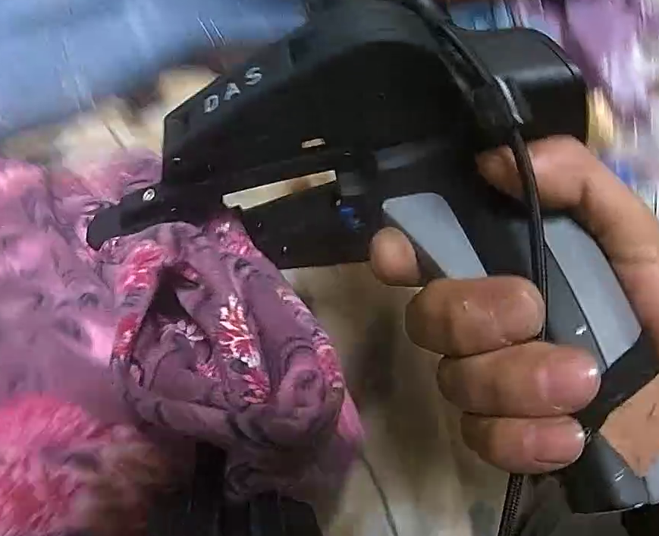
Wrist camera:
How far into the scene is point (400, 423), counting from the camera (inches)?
9.2 inches
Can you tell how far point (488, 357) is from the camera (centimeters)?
11.7 centimeters
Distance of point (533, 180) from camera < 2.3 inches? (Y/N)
N
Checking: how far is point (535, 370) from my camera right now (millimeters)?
105 millimeters
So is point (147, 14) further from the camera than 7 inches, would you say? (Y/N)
Y
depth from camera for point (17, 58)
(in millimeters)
342 millimeters
